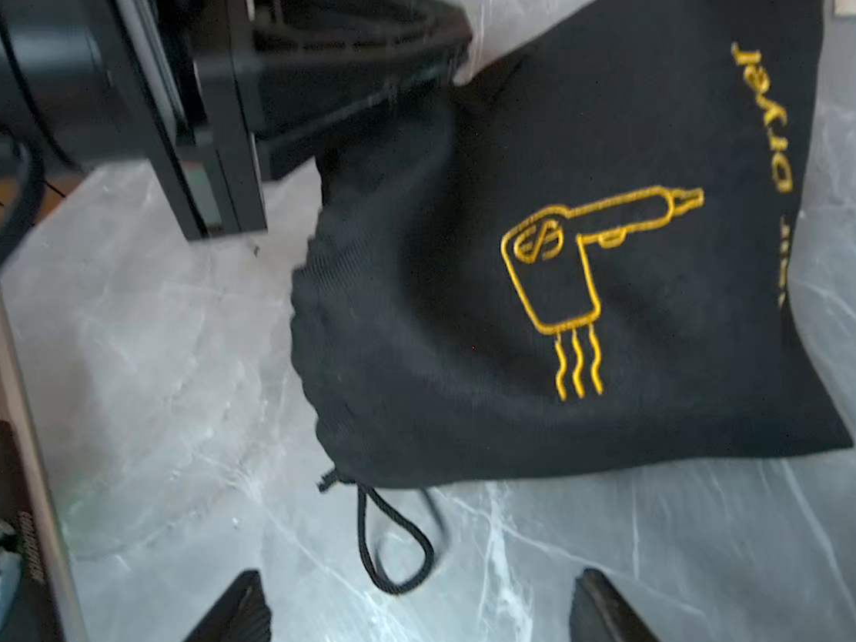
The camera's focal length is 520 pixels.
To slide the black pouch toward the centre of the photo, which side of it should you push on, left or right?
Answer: right
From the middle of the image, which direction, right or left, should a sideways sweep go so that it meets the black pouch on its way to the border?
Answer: right
